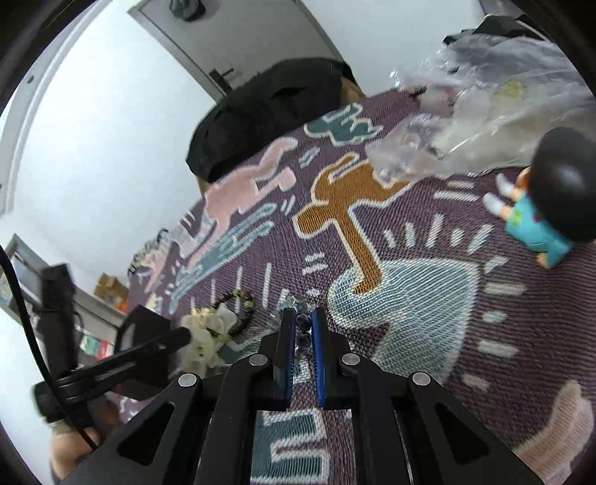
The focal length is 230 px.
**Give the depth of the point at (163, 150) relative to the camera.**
1.303 m.

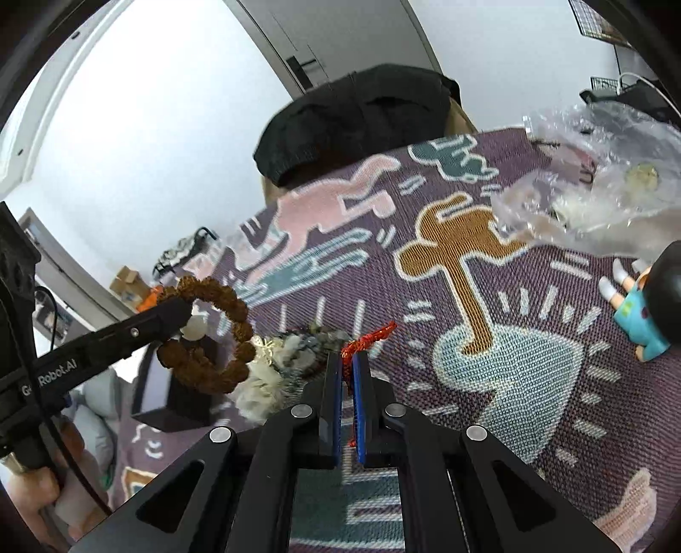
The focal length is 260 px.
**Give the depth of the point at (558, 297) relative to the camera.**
0.153 m.

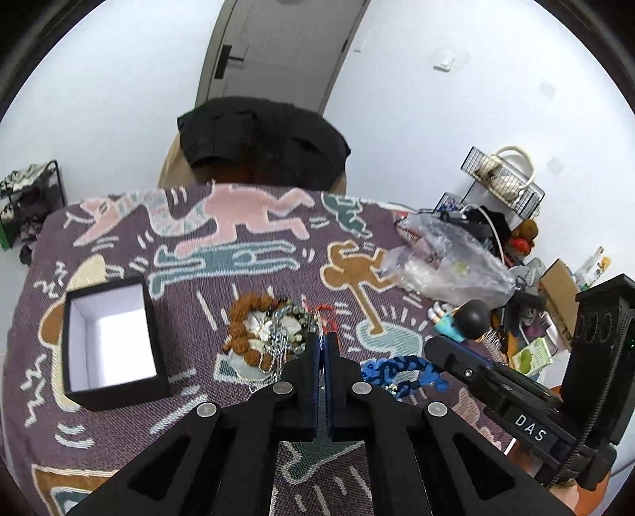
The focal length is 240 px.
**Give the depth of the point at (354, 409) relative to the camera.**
0.073 m.

